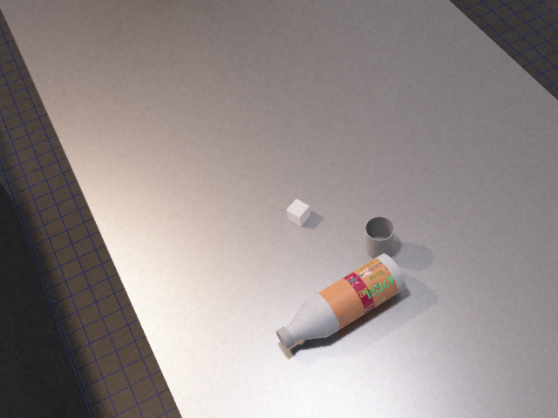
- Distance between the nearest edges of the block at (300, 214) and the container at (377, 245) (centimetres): 10.7
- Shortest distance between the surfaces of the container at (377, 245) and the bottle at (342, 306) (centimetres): 1.2
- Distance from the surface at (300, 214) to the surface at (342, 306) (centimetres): 19.5
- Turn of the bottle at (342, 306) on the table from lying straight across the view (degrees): 32
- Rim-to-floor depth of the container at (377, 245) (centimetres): 5.3
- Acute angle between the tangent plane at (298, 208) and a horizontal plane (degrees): 1
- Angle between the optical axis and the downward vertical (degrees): 36
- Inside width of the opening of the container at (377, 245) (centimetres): 4.2
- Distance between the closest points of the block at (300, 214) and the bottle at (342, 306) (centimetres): 13.6
